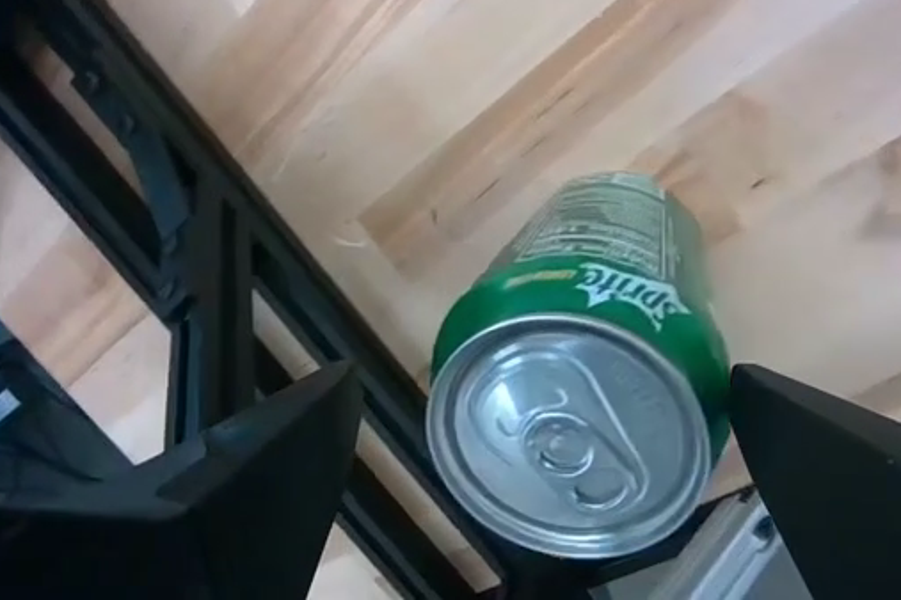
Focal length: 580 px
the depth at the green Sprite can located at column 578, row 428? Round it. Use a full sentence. As far as I can tell, the green Sprite can located at column 578, row 428 is 10 cm from the camera.
